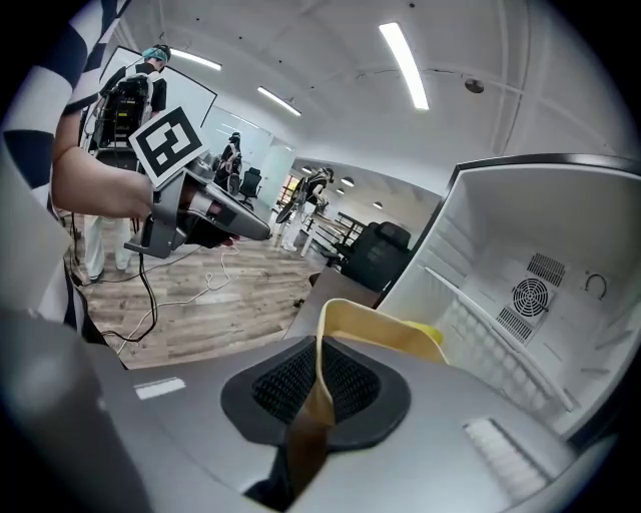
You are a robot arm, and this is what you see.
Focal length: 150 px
**For this image, determine the depth of the surface at column 406, row 161. Give it in millimeters. Answer in a sentence.**
The camera is 2453 mm from the surface at column 406, row 161.

**For this image, determine the depth of the tan plastic container at column 381, row 326. Give it in millimeters. Answer in a sentence.**
The camera is 160 mm from the tan plastic container at column 381, row 326.

**For this image, determine the depth of the surface at column 356, row 187. Give it in millimeters. Answer in a sentence.**
The camera is 4113 mm from the surface at column 356, row 187.

**For this image, determine the depth of the surface at column 230, row 327. Give it in millimeters. Answer in a sentence.**
The camera is 979 mm from the surface at column 230, row 327.

**For this image, determine the depth of the surface at column 425, row 335. Give it in millimeters. Answer in a sentence.**
The camera is 156 mm from the surface at column 425, row 335.

**For this image, determine the depth of the surface at column 253, row 314. Give it in millimeters. Answer in a sentence.**
The camera is 1191 mm from the surface at column 253, row 314.

